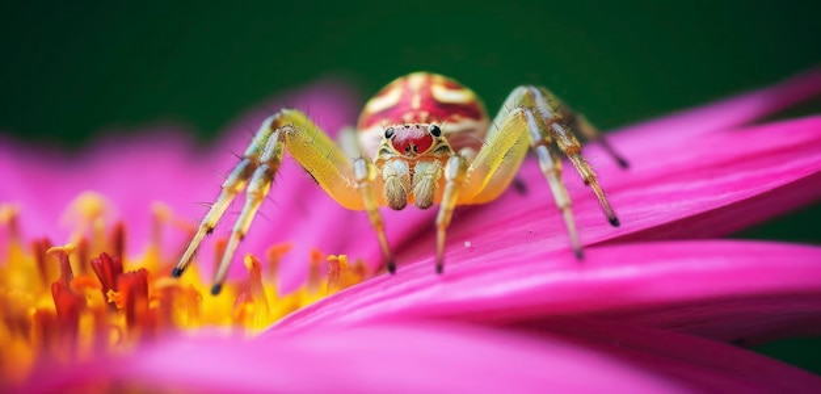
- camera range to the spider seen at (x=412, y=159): 2.5 inches
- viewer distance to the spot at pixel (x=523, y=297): 1.9 inches
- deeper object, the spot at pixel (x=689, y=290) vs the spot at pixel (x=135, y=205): The spot at pixel (x=135, y=205)
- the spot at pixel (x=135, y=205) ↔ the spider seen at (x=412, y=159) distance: 1.0 inches
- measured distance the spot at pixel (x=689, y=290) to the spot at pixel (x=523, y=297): 0.2 inches
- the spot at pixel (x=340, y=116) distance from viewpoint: 3.5 inches
